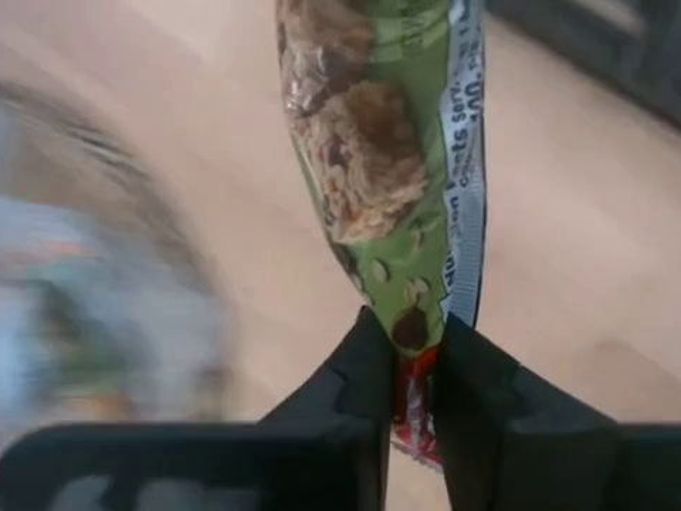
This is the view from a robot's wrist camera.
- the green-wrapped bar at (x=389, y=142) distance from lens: 7.3 cm
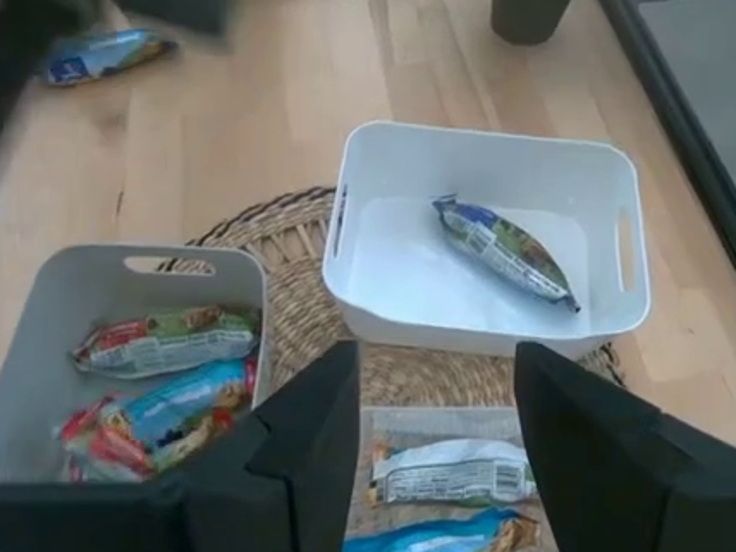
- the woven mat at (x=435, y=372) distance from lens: 39.4 cm
